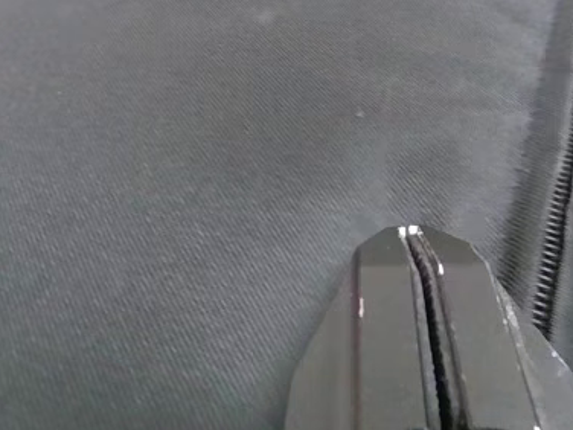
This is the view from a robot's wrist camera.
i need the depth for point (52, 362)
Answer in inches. approximately 3.6 in
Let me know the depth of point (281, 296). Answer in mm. approximately 94 mm
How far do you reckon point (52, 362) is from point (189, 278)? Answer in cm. approximately 2.2 cm
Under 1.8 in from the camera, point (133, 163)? no
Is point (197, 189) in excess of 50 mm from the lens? yes
